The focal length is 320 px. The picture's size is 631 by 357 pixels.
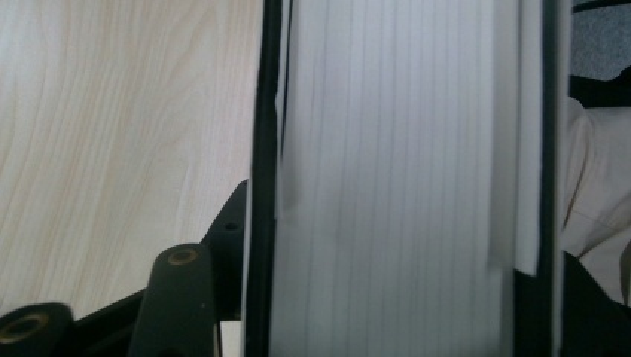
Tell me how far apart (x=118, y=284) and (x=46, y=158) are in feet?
0.370

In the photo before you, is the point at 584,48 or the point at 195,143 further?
the point at 584,48

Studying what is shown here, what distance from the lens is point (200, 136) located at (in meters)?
0.254

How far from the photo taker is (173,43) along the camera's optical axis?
260 mm

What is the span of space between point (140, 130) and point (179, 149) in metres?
0.034

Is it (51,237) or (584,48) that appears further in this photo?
(584,48)

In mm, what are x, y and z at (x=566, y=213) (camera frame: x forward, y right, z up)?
(328, 256, -36)

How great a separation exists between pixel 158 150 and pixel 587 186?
40.6 centimetres

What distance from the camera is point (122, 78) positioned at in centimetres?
25.6

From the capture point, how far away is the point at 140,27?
0.854ft

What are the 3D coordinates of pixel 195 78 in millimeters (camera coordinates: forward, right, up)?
(259, -96, 81)

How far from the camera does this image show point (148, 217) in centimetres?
24.7

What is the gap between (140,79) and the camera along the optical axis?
257 millimetres

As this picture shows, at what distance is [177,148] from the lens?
253 mm

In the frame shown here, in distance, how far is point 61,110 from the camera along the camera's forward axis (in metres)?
0.251

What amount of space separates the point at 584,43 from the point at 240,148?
1.107 m

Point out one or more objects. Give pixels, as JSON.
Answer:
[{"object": "book", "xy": [395, 179]}]

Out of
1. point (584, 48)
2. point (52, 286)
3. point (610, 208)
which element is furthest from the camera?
point (584, 48)
